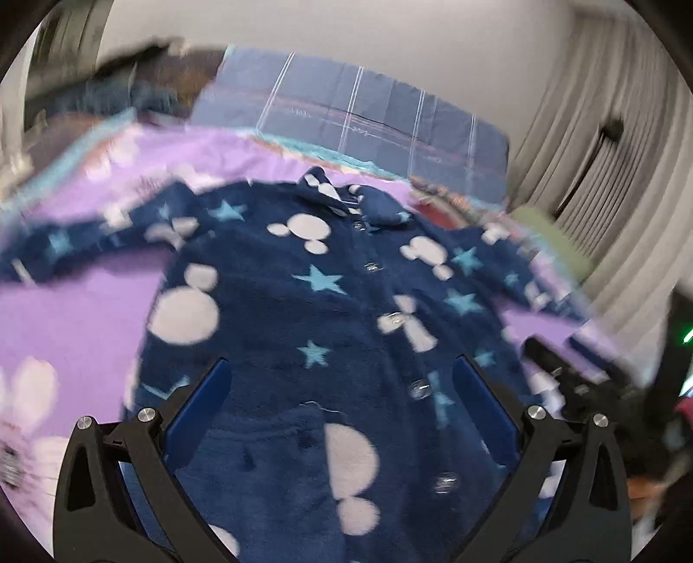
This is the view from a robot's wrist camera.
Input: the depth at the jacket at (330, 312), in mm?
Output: 235 millimetres
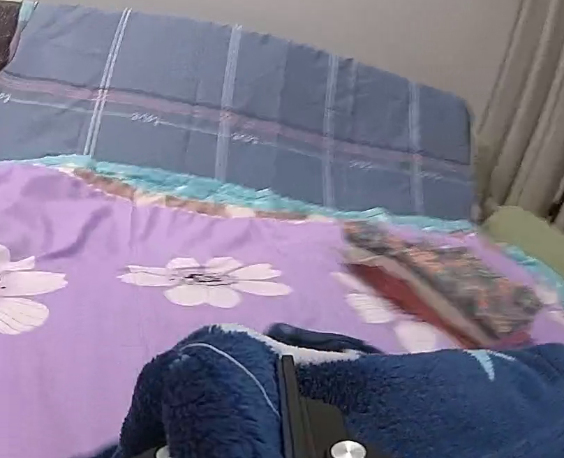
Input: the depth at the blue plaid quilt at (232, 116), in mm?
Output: 1068 millimetres
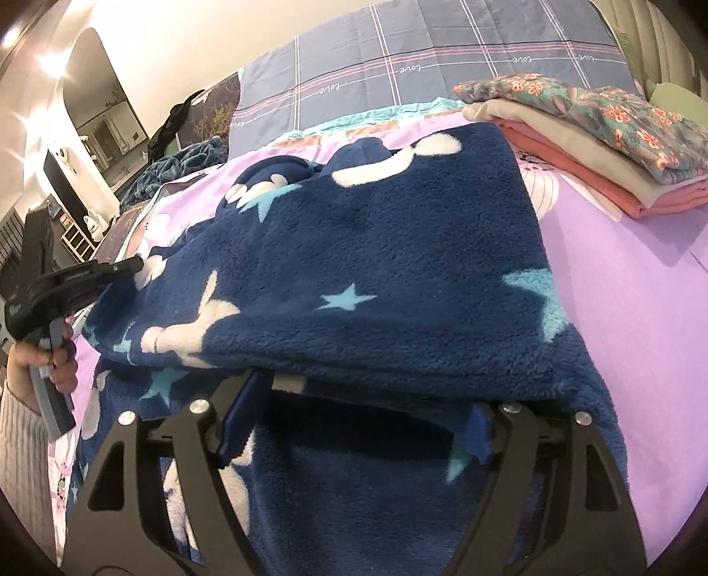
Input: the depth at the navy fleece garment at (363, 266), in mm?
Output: 120 millimetres
